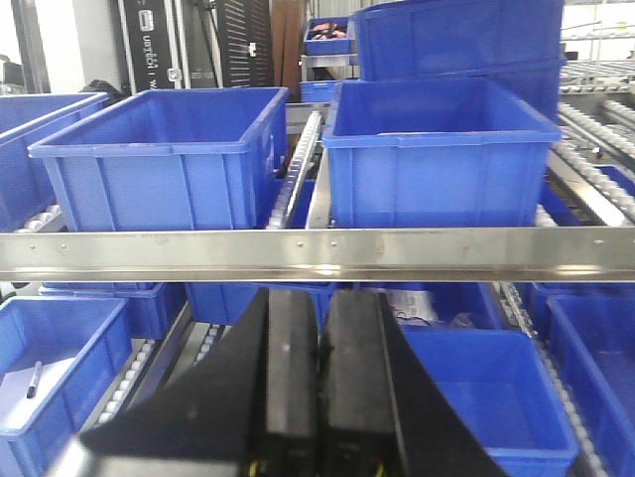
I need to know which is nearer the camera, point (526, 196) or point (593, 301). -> Point (526, 196).
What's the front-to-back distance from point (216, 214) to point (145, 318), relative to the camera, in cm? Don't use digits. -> Thirty-four centimetres.
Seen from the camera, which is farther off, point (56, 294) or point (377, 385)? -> Point (56, 294).
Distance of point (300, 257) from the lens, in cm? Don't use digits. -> Eighty-one centimetres.
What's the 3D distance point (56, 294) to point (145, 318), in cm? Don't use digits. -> Twenty-eight centimetres.
